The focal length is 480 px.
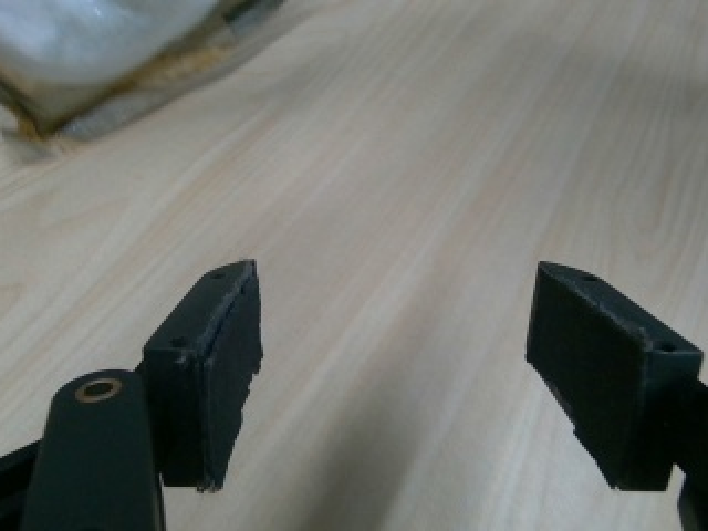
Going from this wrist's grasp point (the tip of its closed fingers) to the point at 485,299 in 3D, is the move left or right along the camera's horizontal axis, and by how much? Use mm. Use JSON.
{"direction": "right", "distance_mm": 36}

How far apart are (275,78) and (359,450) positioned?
0.527 feet

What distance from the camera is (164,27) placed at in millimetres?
183

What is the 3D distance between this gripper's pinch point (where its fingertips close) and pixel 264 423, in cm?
5.5

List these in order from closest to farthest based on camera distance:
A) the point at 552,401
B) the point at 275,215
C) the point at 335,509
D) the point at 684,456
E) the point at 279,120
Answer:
the point at 684,456 < the point at 335,509 < the point at 552,401 < the point at 275,215 < the point at 279,120

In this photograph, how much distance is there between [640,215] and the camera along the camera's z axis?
198mm

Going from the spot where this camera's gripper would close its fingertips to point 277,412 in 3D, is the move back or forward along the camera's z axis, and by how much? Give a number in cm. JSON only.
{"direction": "forward", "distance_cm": 2.3}

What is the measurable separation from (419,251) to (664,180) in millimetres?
125

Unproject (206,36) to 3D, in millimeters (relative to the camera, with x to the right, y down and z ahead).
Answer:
(-68, -105, 220)

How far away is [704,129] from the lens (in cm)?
23.5

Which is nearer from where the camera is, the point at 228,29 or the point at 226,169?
the point at 226,169

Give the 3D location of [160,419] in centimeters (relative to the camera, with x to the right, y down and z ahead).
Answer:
(-2.8, 2.2, 6.9)

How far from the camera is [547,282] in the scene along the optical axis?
0.10 meters

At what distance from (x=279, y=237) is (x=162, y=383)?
0.10 meters

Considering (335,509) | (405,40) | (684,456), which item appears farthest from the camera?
(405,40)

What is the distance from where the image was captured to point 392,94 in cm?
21.8

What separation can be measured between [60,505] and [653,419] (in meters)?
0.08

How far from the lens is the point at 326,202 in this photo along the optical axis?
0.18m

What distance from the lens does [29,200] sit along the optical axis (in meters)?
0.16

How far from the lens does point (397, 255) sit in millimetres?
171

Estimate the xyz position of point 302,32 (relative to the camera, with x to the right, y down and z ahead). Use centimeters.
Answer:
(-2.5, -11.4, 23.4)

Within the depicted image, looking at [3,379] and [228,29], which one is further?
[228,29]

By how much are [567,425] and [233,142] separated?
155 millimetres

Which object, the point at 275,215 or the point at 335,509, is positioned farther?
the point at 275,215

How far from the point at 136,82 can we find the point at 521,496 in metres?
0.20

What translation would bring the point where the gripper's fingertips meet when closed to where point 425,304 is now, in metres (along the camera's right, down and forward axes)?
(0.014, 0.005, 0.048)

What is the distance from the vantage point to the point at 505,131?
21.5 centimetres
